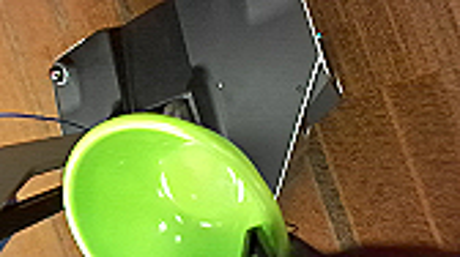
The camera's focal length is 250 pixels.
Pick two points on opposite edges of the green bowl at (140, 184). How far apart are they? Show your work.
Physical size: about 10.8 cm
Opposite edges: (64, 184), (266, 184)
Size in the image = 266 - 64 = 202 px
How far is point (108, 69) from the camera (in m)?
0.57
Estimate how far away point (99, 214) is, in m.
0.15
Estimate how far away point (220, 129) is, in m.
0.45
